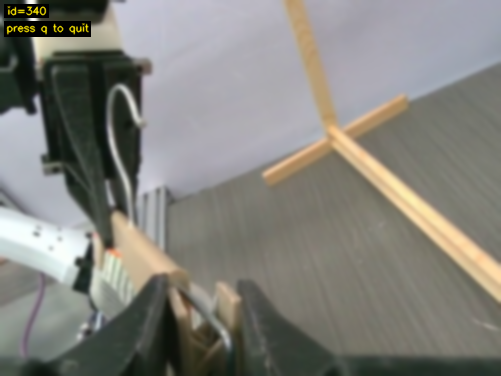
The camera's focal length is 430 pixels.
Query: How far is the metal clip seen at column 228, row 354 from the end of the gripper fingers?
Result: about 0.036m
